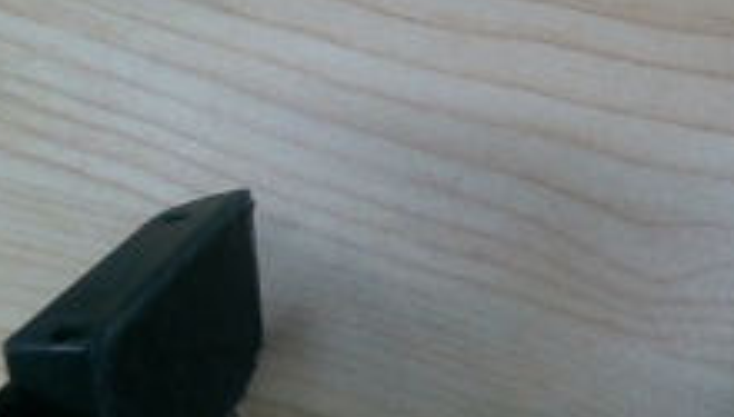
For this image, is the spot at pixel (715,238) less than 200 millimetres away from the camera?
yes

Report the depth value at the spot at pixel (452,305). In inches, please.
4.1 inches, roughly.

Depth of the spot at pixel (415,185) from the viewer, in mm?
It's 115 millimetres away.

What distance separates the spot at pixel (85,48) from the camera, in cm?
13.7 centimetres from the camera.

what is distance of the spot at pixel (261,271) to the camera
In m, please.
The camera is 0.113 metres from the spot at pixel (261,271).

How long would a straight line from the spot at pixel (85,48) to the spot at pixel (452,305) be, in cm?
That's roughly 8.2 centimetres.

